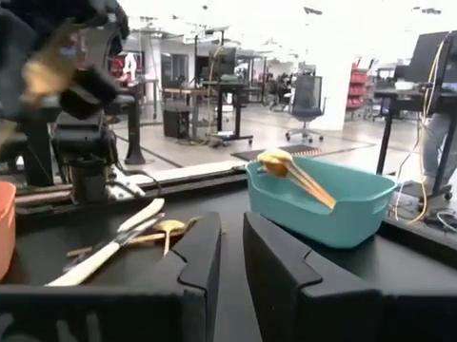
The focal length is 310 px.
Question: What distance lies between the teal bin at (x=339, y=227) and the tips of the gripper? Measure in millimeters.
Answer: 336 mm.

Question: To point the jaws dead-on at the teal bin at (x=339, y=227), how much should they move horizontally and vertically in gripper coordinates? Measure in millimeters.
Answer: 165 mm to the right and 151 mm down.

